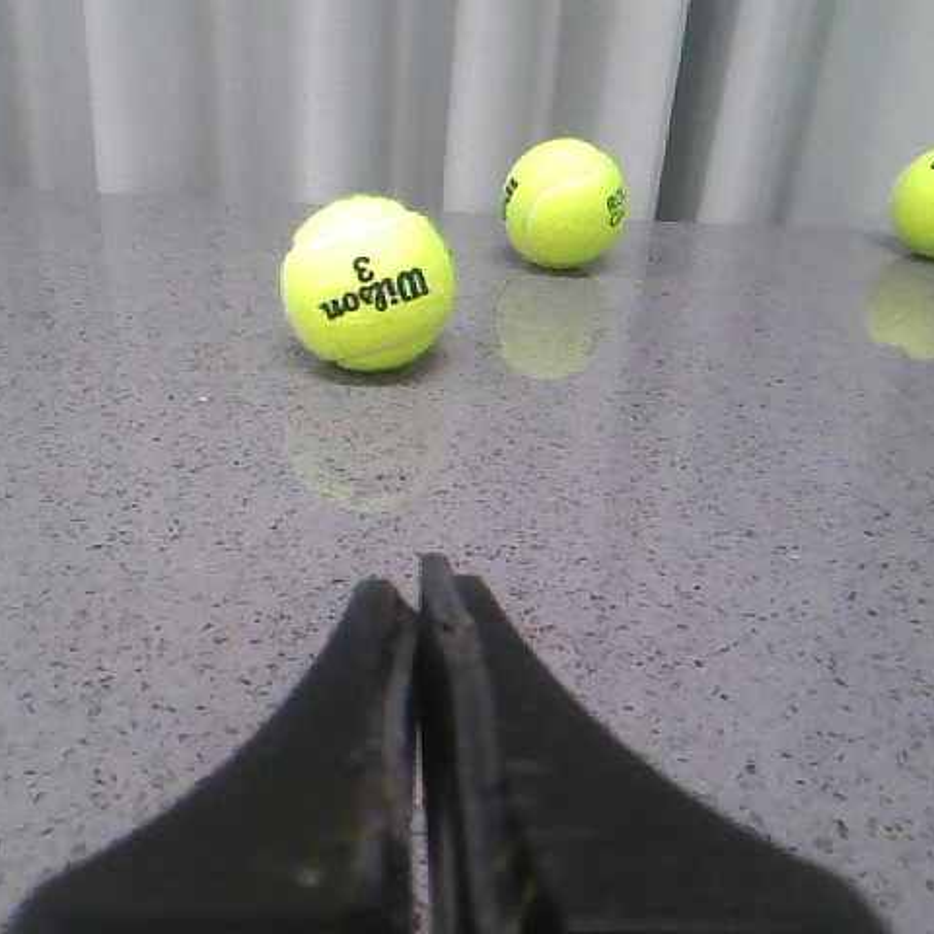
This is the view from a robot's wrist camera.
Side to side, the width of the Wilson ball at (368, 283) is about 7 centimetres.
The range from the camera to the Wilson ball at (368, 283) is 36 centimetres.
